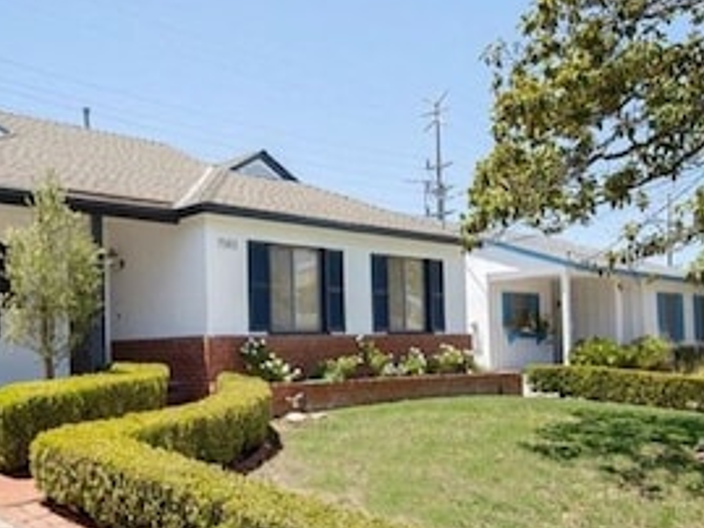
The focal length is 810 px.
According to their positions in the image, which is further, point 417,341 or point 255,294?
point 417,341

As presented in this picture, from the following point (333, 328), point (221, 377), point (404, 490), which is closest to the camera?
point (404, 490)

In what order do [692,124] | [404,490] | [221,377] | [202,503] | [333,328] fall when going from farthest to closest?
[333,328] > [221,377] > [692,124] > [404,490] > [202,503]

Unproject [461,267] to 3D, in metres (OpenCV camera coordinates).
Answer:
(2.53, 0.13, 19.93)

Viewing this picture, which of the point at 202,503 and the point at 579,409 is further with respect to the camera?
the point at 579,409

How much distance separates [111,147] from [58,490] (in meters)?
12.0

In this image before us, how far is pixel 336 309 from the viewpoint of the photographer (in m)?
16.3

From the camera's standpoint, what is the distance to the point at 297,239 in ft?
50.8

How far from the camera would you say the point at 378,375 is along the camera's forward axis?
16070mm

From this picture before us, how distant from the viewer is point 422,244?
18.6m

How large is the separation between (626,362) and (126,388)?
15.8 meters

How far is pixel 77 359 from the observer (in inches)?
523

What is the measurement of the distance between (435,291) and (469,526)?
39.8 feet

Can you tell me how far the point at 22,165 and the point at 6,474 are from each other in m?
6.73

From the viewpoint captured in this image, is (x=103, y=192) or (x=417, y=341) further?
(x=417, y=341)

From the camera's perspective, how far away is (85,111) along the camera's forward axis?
27.0m

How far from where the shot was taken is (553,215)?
11171mm

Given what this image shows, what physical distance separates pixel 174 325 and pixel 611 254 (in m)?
7.22

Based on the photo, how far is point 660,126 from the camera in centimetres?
1014

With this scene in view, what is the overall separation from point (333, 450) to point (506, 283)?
54.0 feet

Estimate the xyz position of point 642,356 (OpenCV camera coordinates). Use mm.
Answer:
(7476, 2495, 22366)

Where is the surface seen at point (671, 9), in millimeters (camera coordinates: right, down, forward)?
(3889, -3153, 10879)

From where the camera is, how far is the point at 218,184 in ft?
51.3
